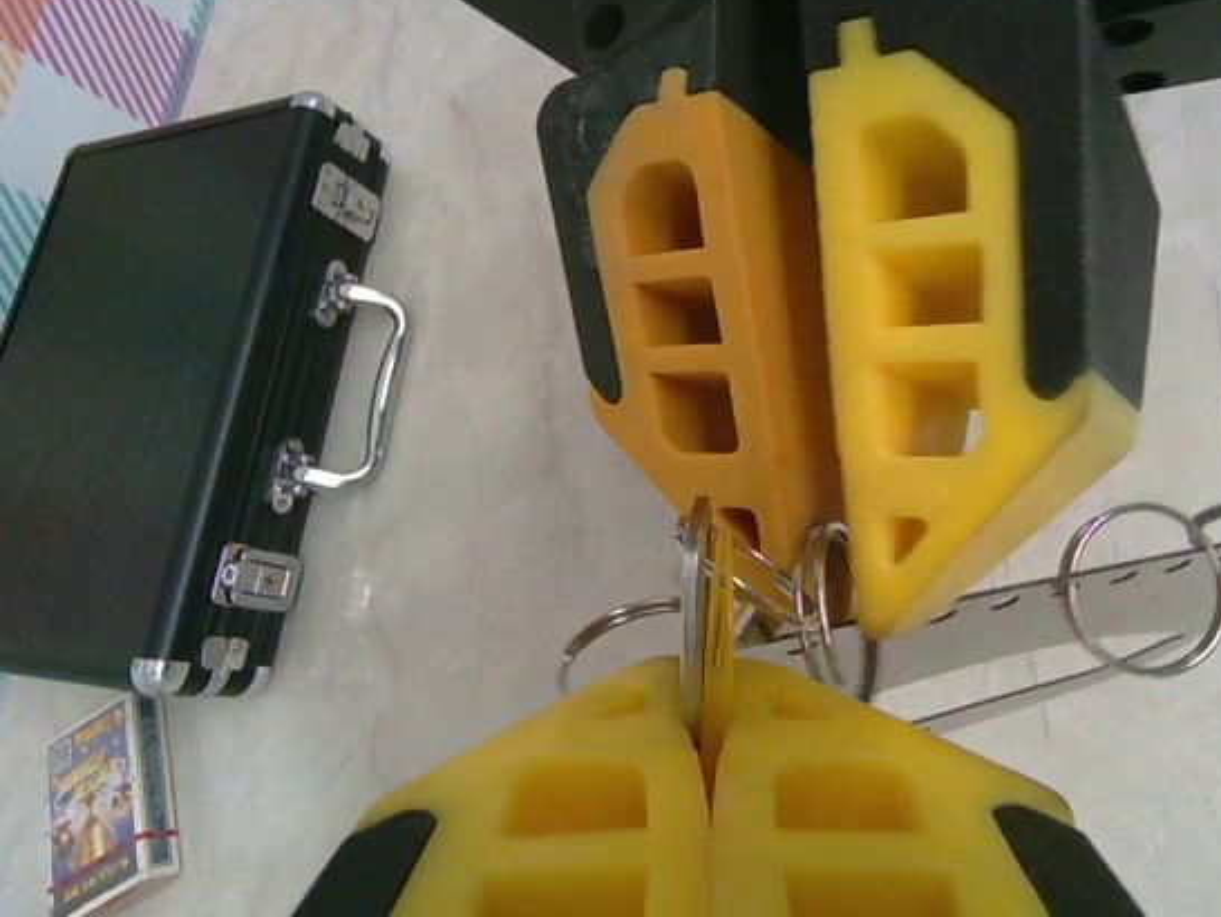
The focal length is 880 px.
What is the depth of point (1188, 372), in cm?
30.3
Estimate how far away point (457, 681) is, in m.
0.377
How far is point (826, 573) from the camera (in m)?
0.104
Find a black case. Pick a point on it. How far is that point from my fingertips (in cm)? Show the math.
Where the fingertips would meet: pixel (710, 715), depth ≈ 9.3 cm
Black case: pixel (175, 329), depth ≈ 42.6 cm
Forward = object depth - fingertip depth = 42.6 - 9.3 = 33.3 cm
Right of the fingertips ≈ -25.9 cm
Down from the fingertips ≈ -6.1 cm
Straight-line distance = sqrt(forward^2 + right^2 + down^2) = sqrt(33.3^2 + (-25.9)^2 + (-6.1)^2) = 42.6 cm
